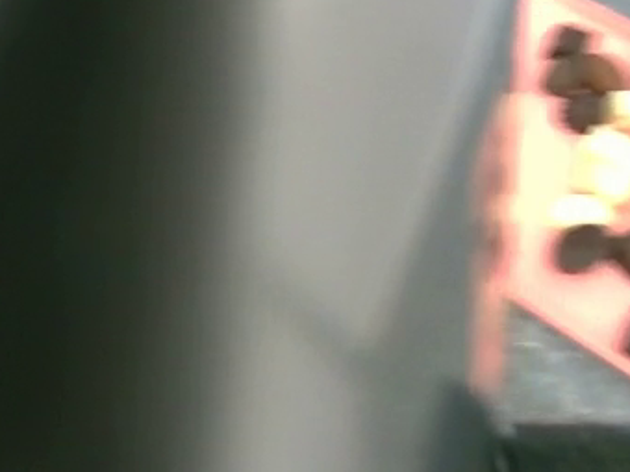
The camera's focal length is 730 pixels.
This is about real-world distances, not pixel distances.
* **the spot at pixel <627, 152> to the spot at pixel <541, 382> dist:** 0.151 meters
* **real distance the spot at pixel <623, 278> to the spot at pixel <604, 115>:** 0.105 meters
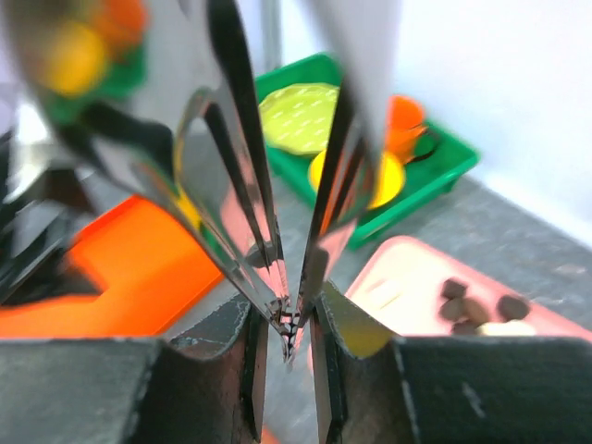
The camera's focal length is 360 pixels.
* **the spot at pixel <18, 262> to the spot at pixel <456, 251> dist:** 0.475 meters
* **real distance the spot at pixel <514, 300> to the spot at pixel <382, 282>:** 0.154 meters
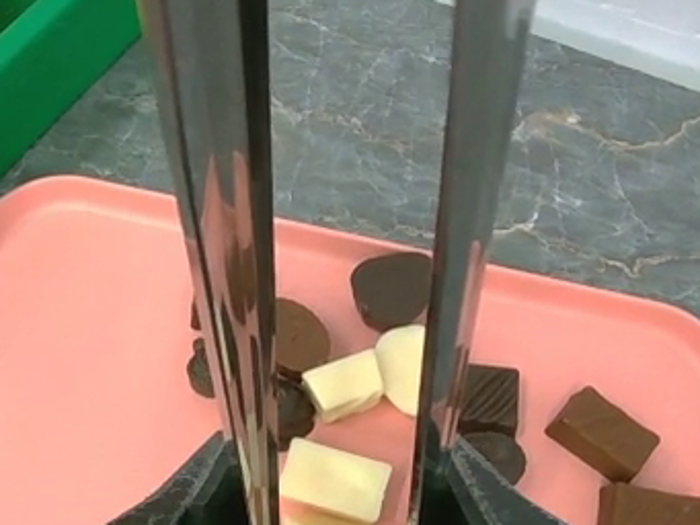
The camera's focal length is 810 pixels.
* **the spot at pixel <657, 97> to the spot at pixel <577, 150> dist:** 0.054 meters
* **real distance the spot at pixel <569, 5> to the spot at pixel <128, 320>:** 0.269 meters
